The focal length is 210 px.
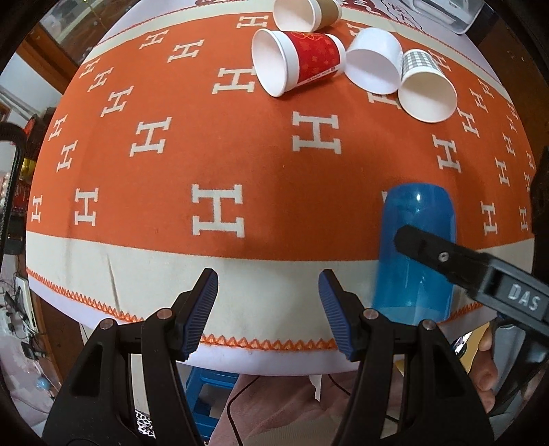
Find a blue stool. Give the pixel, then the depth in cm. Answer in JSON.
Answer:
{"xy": [213, 387], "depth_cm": 71.6}

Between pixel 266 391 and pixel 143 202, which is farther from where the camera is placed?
pixel 266 391

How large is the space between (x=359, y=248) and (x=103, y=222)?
263 mm

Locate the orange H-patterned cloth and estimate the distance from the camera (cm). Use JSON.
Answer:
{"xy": [205, 137], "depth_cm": 19.1}

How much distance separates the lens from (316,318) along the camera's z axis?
163mm

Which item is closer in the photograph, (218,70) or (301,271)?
(301,271)

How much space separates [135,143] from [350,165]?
0.229 metres

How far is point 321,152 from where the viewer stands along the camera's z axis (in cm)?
18.5

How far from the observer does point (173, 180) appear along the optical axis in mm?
185

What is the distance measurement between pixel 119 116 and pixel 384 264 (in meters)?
0.337

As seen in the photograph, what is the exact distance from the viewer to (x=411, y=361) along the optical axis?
0.054 metres

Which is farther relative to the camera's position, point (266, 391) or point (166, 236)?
point (266, 391)

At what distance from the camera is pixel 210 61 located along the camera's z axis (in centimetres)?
20.9

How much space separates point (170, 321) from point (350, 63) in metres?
0.271

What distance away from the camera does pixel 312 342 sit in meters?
0.160

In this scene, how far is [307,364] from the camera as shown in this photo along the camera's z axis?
157 millimetres

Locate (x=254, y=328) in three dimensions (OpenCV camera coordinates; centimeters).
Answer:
(-1.3, 9.7, 16.3)

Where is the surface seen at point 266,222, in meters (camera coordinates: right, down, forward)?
(-0.002, 0.005, 0.177)

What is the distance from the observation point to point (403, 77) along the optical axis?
0.153 metres
